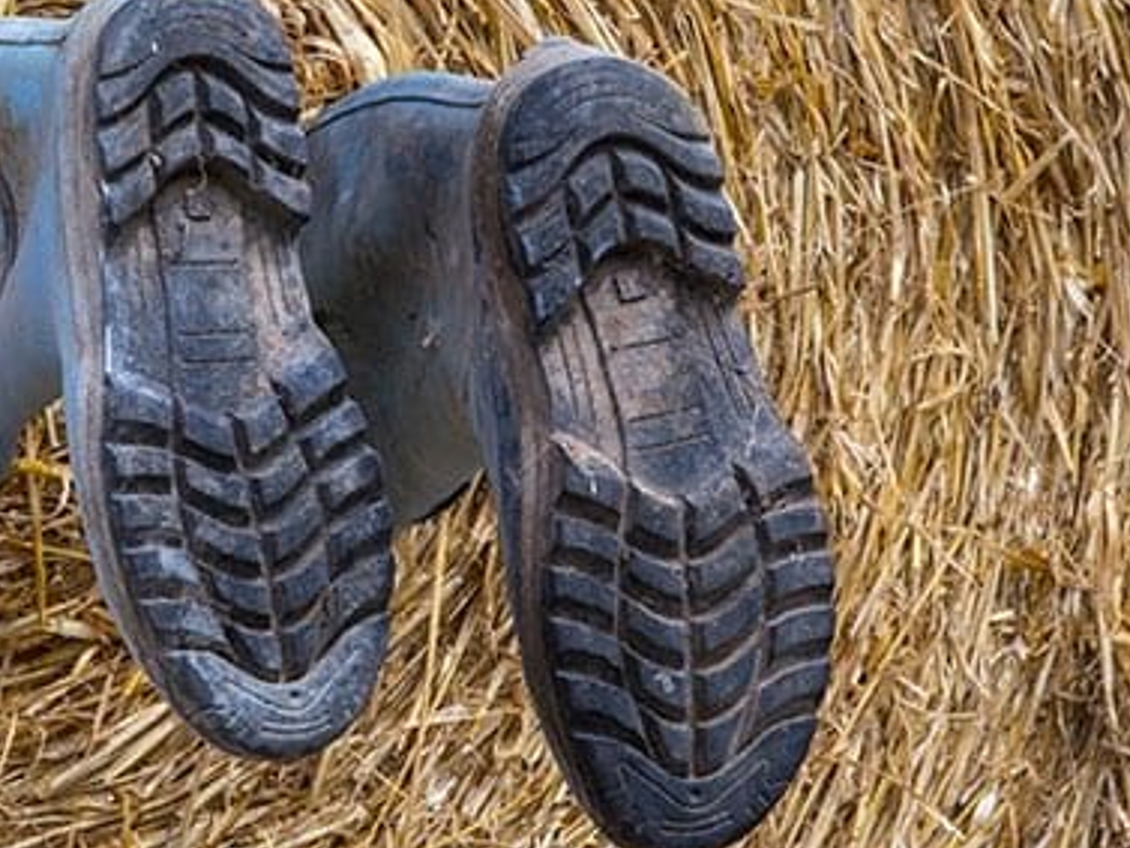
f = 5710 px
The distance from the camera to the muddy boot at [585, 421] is 2.1 meters.
